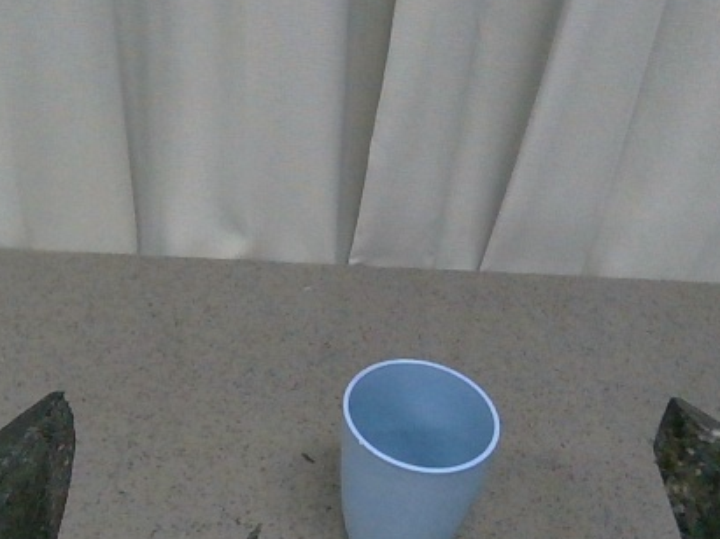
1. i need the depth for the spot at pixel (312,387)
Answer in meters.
0.514 m
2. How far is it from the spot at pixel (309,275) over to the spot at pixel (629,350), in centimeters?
28.2 cm
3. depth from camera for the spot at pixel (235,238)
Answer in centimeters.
65.1 cm
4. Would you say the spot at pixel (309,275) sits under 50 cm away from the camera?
No
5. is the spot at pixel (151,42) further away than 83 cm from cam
No
